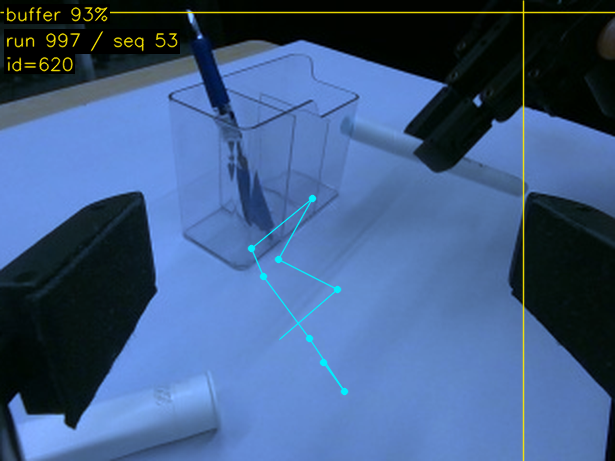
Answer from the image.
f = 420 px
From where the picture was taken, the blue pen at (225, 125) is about 216 millimetres away.
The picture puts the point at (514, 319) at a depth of 266 millimetres.
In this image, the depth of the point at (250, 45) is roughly 719 millimetres.
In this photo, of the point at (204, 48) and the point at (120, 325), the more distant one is the point at (204, 48).
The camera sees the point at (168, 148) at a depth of 386 millimetres.
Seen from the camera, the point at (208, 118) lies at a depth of 219 millimetres.
